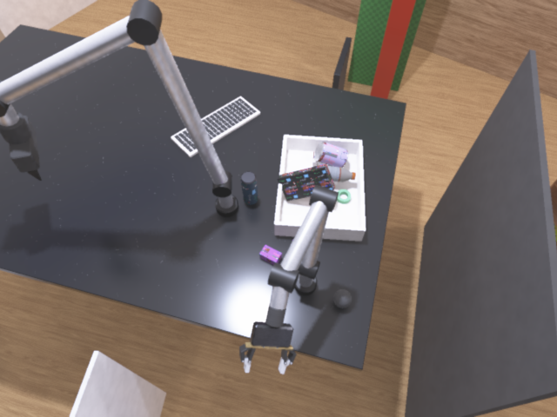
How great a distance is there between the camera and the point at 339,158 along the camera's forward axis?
1.454 metres

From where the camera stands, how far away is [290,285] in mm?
909

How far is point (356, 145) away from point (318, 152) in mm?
167

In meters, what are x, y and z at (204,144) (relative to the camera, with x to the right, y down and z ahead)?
(-0.204, -0.179, 1.119)

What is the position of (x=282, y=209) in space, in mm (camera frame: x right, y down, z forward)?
(16, 5, 1423)

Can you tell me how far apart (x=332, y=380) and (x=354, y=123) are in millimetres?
1269

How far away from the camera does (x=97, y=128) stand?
1.648 meters

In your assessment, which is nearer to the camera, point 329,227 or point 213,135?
point 329,227

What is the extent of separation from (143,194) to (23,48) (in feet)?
3.596

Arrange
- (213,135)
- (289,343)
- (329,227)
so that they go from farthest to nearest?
(213,135) → (329,227) → (289,343)

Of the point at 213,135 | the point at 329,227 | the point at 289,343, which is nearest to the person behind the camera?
the point at 289,343

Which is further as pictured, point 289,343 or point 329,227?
point 329,227

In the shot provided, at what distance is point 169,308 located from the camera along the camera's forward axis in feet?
4.049

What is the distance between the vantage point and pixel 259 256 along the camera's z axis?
1316 millimetres

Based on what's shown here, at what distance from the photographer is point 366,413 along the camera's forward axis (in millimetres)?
1896

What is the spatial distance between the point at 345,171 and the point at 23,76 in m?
0.965

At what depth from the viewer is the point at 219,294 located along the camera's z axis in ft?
4.126

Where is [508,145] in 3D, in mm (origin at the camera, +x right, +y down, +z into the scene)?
(824, -226, 1375)

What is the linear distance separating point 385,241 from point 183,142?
1398 millimetres

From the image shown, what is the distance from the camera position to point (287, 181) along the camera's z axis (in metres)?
1.379

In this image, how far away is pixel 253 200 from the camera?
4.639 feet

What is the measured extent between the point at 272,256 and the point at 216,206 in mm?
278
